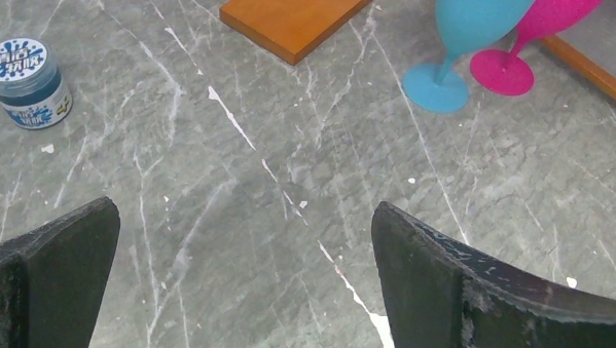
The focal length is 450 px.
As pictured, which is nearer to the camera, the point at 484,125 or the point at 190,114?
the point at 190,114

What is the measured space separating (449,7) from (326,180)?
0.193 metres

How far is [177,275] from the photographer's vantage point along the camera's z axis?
37.0 centimetres

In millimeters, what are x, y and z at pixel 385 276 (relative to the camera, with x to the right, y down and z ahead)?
(23, 30, 136)

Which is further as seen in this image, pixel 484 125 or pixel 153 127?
pixel 484 125

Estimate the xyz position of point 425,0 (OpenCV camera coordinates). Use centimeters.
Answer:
(15.7, -23.5, 60.7)

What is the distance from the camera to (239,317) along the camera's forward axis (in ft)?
1.180

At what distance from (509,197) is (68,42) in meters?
0.513

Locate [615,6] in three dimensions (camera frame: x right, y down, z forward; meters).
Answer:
(0.419, -0.231, 0.639)

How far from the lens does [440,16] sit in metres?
0.424

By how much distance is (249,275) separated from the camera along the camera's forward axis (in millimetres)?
379

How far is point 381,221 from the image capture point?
0.464 ft

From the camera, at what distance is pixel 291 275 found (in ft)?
1.259

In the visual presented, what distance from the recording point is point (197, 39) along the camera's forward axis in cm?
52.1

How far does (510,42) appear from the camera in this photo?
57.2 cm

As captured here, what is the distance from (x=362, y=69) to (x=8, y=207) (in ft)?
1.305

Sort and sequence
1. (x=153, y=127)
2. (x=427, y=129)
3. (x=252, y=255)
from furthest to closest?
(x=427, y=129), (x=153, y=127), (x=252, y=255)

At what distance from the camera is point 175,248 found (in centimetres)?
38.2

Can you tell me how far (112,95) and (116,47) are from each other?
7.7 cm

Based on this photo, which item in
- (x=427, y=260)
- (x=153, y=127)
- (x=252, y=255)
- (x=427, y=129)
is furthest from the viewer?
(x=427, y=129)

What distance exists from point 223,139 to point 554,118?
366mm

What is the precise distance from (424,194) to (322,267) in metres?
0.128
